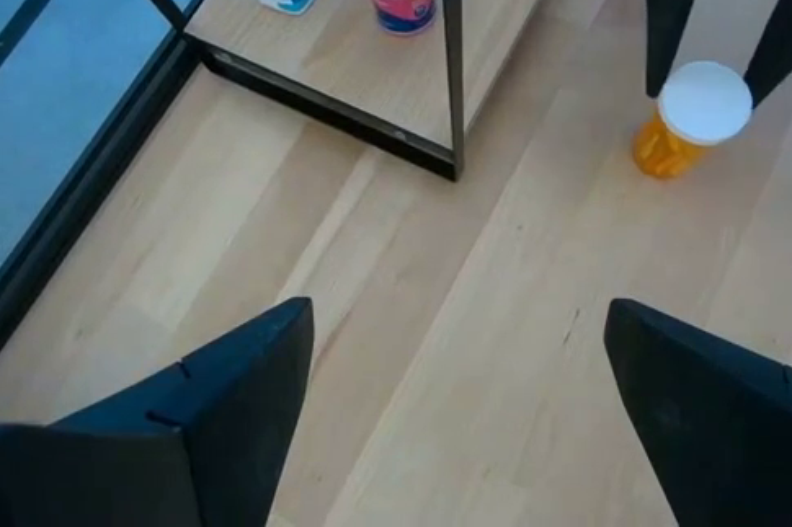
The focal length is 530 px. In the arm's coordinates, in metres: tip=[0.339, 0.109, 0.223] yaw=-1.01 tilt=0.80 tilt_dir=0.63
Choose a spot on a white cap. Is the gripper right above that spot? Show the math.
White cap: pixel (704, 97)
Going straight down, the gripper lands at: (458, 433)
Error right in the picture ≈ 0.136 m
Error up in the picture ≈ 0.154 m
Picture right, in the arm's axes = (cos(yaw), sin(yaw)) = (cos(-1.01), sin(-1.01)) = (0.532, -0.847)
Picture up, in the arm's axes = (-sin(yaw), cos(yaw)) = (0.847, 0.532)
Move = error right × picture right + error up × picture up = 0.136 × (0.532, -0.847) + 0.154 × (0.847, 0.532) = (0.203, -0.033) m
Target = tip + move = (0.339, 0.109) + (0.203, -0.033) = (0.542, 0.076) m
Length of the move = √(0.203² + (-0.033)²) = 0.206 m
Lined up (within 0.02 m)? 0.206 ≥ 0.02, so no
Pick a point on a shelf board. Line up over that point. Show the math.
Shelf board: pixel (378, 69)
Going straight down, the gripper lands at: (458, 433)
Error right in the picture ≈ -0.039 m
Error up in the picture ≈ 0.201 m
Picture right, in the arm's axes = (cos(yaw), sin(yaw)) = (cos(-1.01), sin(-1.01)) = (0.532, -0.847)
Picture up, in the arm's axes = (-sin(yaw), cos(yaw)) = (0.847, 0.532)
Move = error right × picture right + error up × picture up = -0.039 × (0.532, -0.847) + 0.201 × (0.847, 0.532) = (0.149, 0.140) m
Target = tip + move = (0.339, 0.109) + (0.149, 0.140) = (0.488, 0.249) m
Length of the move = √(0.149² + 0.140²) = 0.204 m
Lined up to begin with (within 0.02 m)? 0.204 ≥ 0.02, so no
